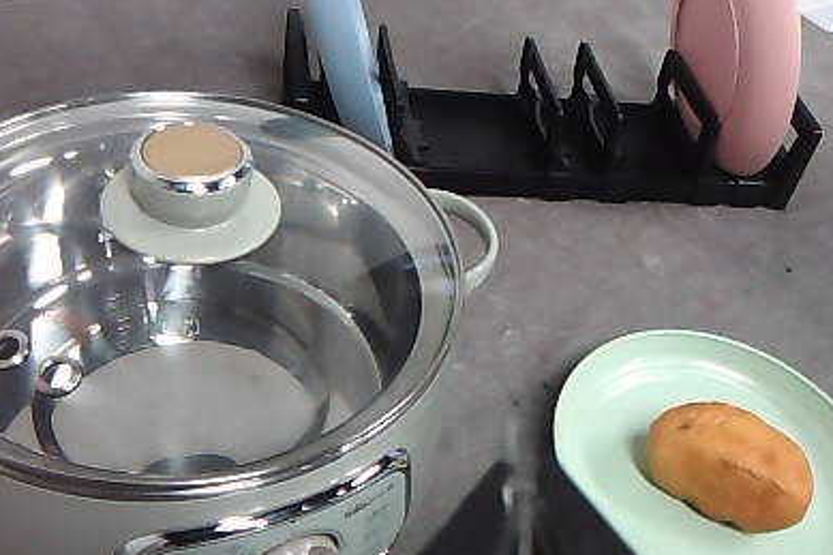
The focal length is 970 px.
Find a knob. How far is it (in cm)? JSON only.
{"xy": [193, 170], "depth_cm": 38.4}
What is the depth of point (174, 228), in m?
0.389
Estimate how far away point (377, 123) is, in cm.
64.2
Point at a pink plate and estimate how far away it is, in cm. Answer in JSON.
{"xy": [739, 41], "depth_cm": 69.9}
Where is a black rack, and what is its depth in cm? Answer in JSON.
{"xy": [553, 136], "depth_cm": 74.0}
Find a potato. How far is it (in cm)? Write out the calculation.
Position in the image: (729, 463)
Opposite edges: (650, 424), (811, 505)
Apparent size = √((811 - 650)² + (505 - 424)²) = 180 px
True size ≈ 9.7 cm
Depth = focal length · true size / apparent size = 970 · 9.7 / 180 = 52.3 cm
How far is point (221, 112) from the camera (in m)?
0.511
